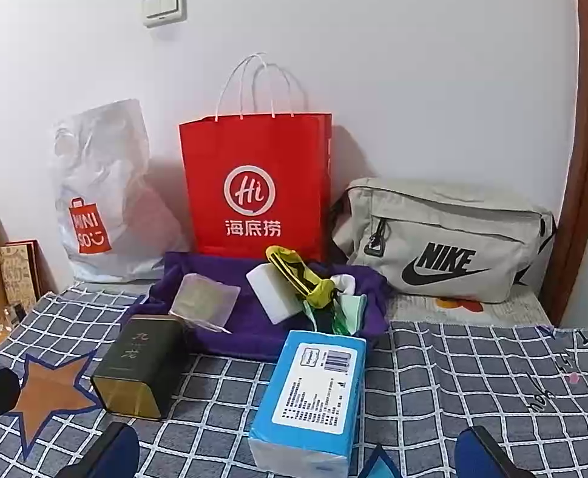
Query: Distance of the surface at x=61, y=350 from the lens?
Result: Maybe 46.8 centimetres.
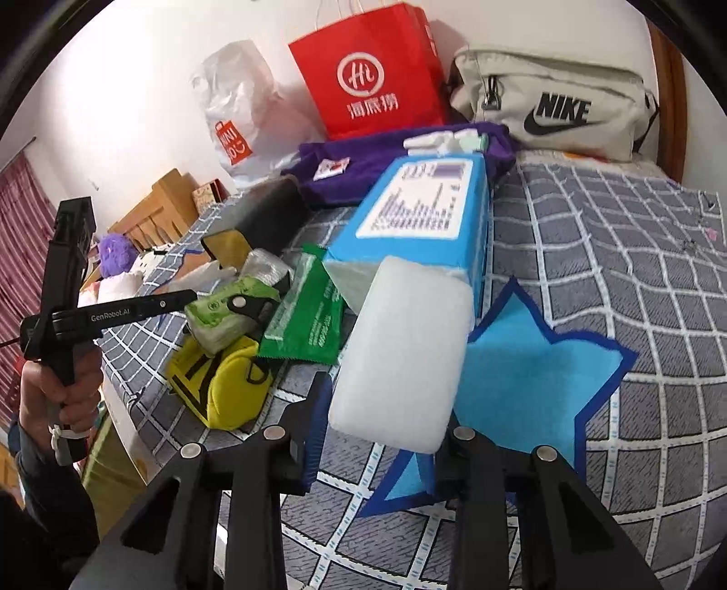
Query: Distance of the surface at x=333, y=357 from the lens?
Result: Maybe 17.9 centimetres.
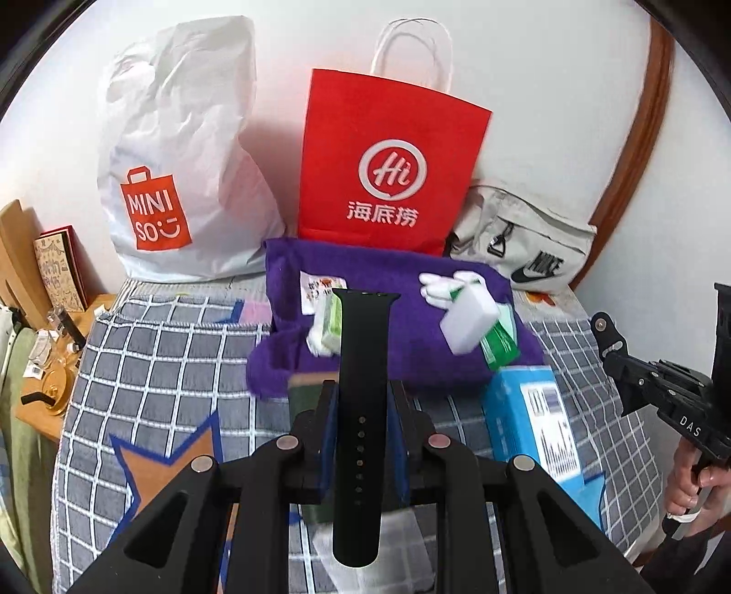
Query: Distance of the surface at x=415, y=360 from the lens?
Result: Maybe 32.0 centimetres.
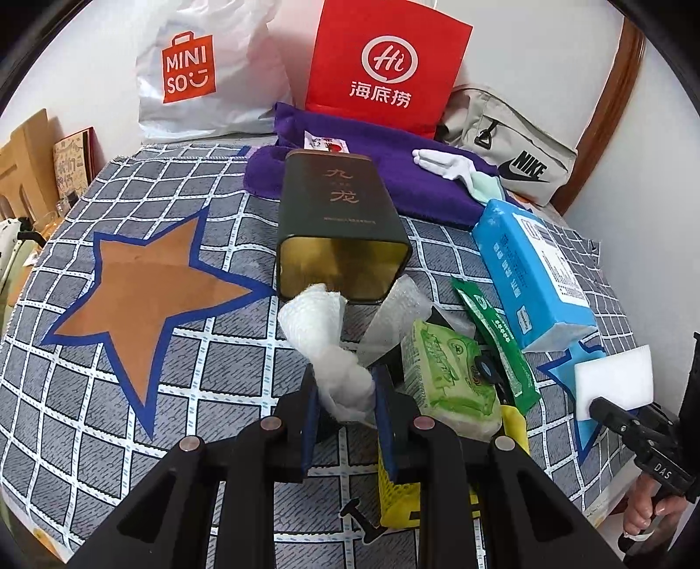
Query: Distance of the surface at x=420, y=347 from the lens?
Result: Maybe 14.7 centimetres.
